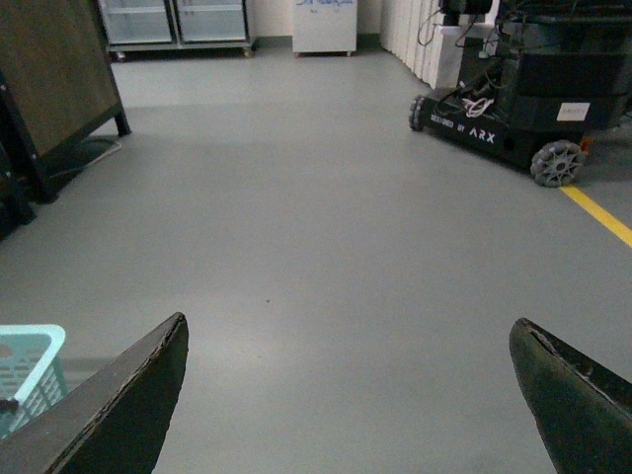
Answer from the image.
What is the depth separation between point (143,448) and point (46,358), the farther of the two in inches? Use a full sentence. In this image, point (46,358) is behind point (143,448) by roughly 18.4 inches.
How far is point (545,368) away from point (562,183) in inches? Tell me briefly. The distance separating point (545,368) and point (562,183) is roughly 60.5 inches.
Where along the depth axis is point (32,385), counting from the camera in inches? Use a full sentence. Relative to the camera, point (32,385) sits at a depth of 19.9 inches.
How far away from the viewer does point (87,398) sit in inches? Use a full sentence. Relative to the camera, point (87,398) sits at a depth of 2.7 inches.
From where this photo was taken, how far away is point (545,368) in inches? Use a full sentence. From the look of it, point (545,368) is 3.4 inches from the camera.
Am I right that point (88,414) is closer to the camera than point (562,183), or not? True or false? True.
